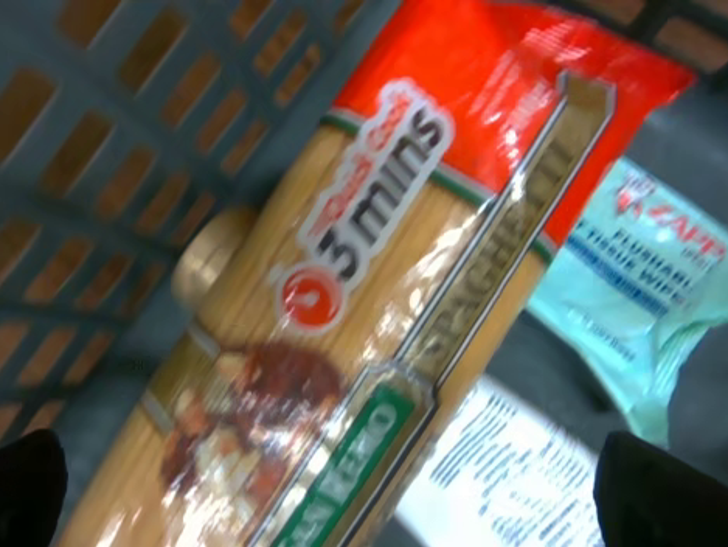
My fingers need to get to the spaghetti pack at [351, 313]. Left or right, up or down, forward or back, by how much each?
0.9 cm right, 0.1 cm up and 5.4 cm forward.
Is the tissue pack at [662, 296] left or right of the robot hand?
Right.
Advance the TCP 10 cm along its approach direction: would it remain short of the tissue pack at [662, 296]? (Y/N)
N.
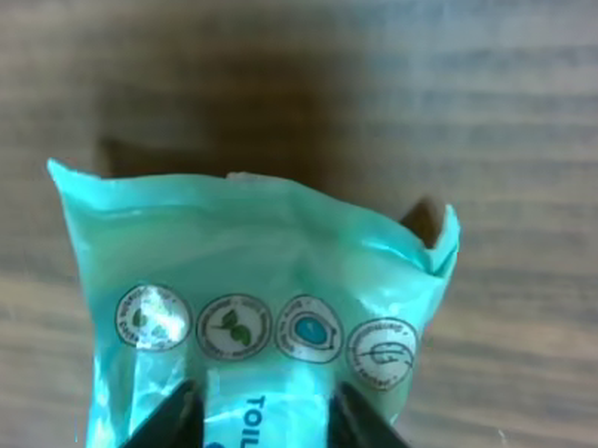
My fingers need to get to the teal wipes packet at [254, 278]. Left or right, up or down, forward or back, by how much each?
0.1 cm left, 2.6 cm up and 0.6 cm forward.
